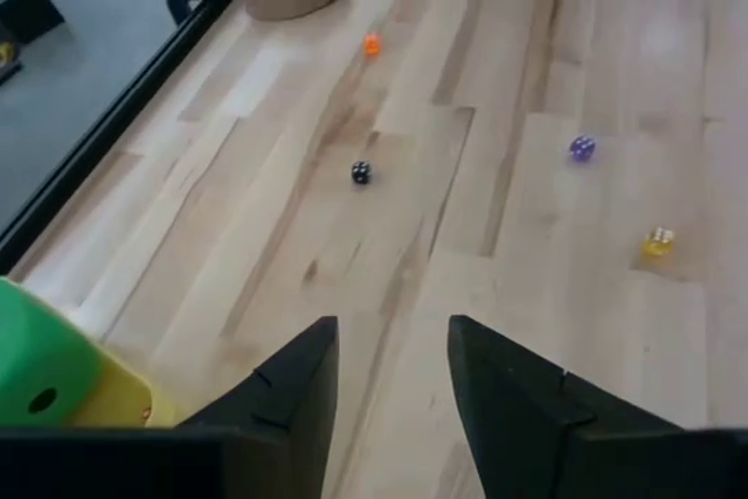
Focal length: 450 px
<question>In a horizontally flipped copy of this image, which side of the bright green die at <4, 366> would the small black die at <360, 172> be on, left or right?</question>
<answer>left</answer>
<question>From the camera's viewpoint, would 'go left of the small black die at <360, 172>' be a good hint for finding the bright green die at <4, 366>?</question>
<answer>yes</answer>
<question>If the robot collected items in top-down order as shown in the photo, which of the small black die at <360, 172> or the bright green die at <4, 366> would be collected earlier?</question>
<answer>the small black die</answer>
